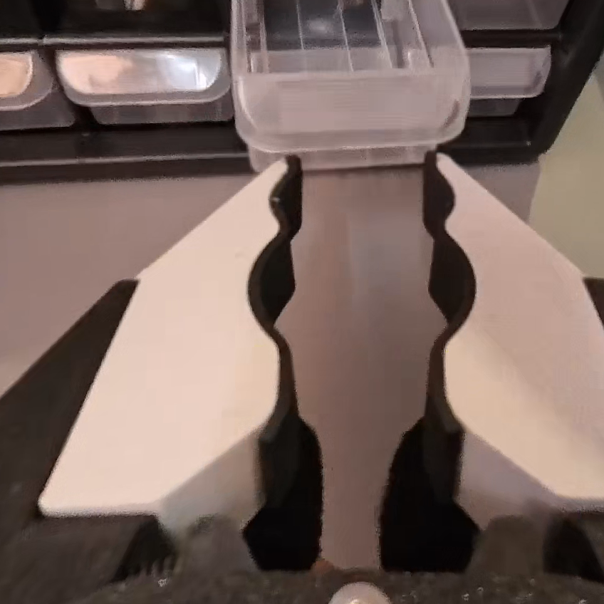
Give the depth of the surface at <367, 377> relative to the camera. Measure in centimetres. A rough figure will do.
21 centimeters.
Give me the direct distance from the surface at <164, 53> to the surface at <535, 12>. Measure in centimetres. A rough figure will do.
13 centimeters.
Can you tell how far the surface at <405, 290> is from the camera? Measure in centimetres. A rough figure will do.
22 centimeters.
